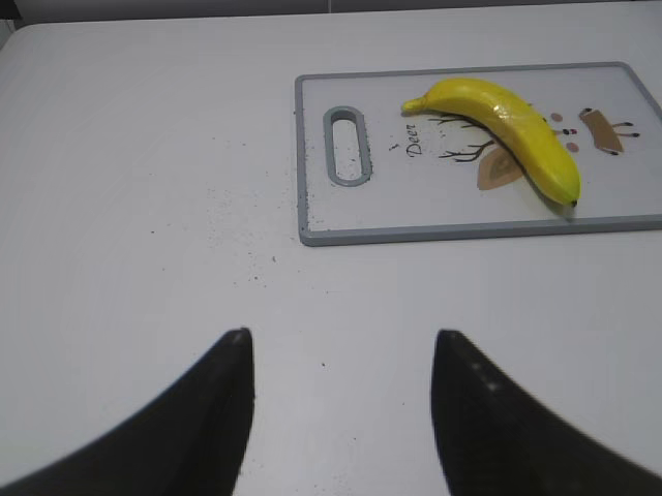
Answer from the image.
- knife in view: false
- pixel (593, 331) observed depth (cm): 36
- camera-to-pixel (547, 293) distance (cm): 38
